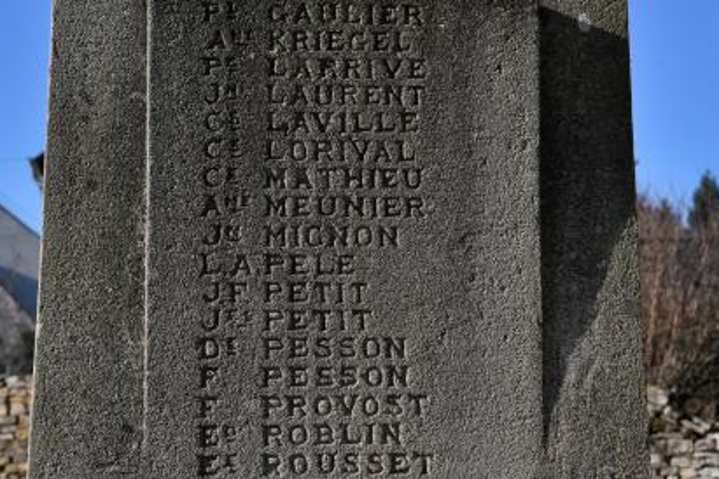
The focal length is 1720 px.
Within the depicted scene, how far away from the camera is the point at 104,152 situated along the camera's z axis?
14.7 feet

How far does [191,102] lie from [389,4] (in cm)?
60

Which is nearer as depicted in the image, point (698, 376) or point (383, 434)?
point (383, 434)

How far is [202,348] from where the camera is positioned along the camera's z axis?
14.6ft

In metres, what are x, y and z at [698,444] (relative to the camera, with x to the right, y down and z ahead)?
(3.98, 2.41, 20.32)

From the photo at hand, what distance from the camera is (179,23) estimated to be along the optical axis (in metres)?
4.54

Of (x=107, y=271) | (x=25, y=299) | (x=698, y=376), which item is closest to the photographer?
(x=107, y=271)

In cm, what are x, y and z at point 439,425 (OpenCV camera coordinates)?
(21, 48, 447)

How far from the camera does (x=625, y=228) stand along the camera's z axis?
15.1 feet

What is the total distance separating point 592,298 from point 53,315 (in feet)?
4.63

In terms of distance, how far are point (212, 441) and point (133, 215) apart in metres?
0.62

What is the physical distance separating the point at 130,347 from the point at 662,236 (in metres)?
27.8

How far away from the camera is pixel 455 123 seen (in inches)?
181

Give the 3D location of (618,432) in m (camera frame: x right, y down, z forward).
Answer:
(0.67, 0.50, 4.50)

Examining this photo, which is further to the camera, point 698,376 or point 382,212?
point 698,376

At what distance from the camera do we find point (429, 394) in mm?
4468

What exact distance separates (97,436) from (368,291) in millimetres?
792

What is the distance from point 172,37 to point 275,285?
27.9 inches

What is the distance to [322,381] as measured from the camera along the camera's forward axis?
14.7 ft

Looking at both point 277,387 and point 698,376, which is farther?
point 698,376

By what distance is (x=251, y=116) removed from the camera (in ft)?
14.9

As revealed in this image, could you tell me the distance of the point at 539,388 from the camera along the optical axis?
448 centimetres

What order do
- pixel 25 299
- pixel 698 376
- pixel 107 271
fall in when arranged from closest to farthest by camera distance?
pixel 107 271 → pixel 698 376 → pixel 25 299
